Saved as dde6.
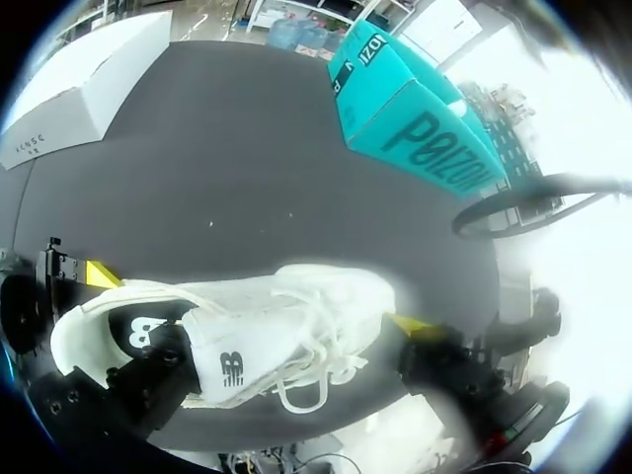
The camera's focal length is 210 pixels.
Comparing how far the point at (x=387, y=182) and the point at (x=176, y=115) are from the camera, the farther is the point at (x=387, y=182).
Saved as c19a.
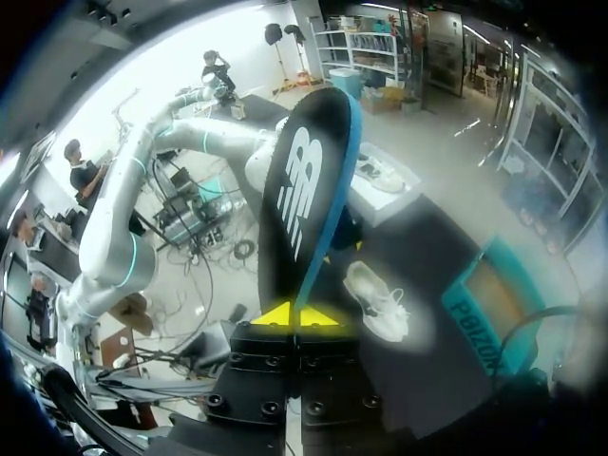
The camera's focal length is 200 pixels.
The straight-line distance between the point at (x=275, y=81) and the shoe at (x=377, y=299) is 5055 mm.
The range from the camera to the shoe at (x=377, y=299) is 505 mm.
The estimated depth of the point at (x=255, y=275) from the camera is 1595 mm.
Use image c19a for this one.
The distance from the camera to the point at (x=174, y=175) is 1952 mm.
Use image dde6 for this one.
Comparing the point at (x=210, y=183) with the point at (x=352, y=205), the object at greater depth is the point at (x=352, y=205).
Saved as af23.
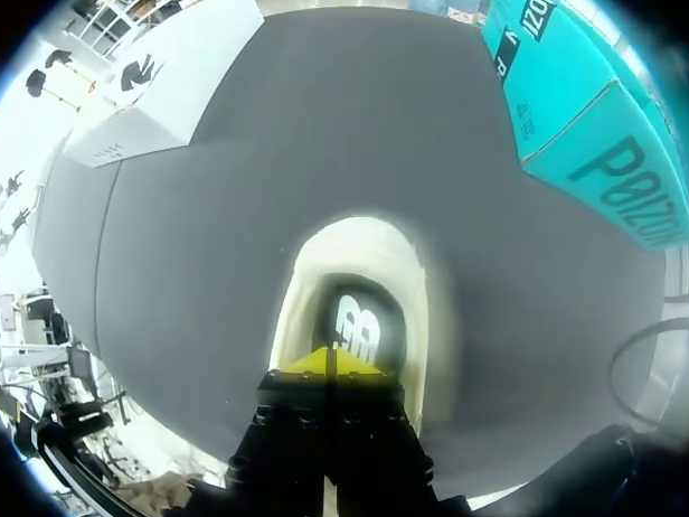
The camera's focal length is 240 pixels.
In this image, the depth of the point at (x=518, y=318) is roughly 169 mm.
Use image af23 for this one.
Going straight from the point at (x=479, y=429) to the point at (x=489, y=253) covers 176 mm.
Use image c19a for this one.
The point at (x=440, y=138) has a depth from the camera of 2138 mm.
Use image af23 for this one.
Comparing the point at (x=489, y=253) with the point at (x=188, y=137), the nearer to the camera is the point at (x=489, y=253).
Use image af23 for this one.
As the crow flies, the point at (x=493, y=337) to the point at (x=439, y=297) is 68 mm.
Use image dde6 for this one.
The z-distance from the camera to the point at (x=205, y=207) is 197 mm.
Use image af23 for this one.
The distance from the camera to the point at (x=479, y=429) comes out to 162 mm.
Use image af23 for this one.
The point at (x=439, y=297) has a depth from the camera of 179 mm.
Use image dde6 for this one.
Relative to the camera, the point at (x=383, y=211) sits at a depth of 296 mm.
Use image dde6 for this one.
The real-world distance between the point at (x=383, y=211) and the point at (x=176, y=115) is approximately 330 mm.
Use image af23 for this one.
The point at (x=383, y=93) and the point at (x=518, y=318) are 255 mm apart.
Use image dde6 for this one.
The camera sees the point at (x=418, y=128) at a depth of 243 mm.
